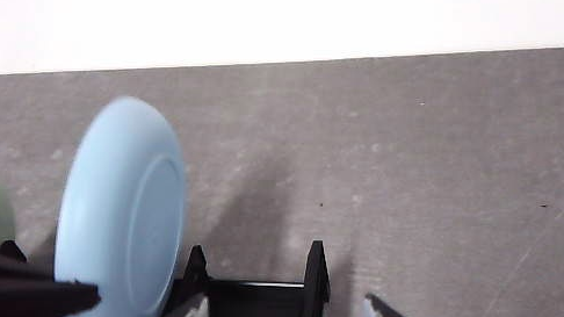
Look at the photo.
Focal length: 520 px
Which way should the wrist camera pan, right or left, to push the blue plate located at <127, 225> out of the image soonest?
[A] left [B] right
B
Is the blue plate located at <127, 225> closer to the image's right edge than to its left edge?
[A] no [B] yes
A
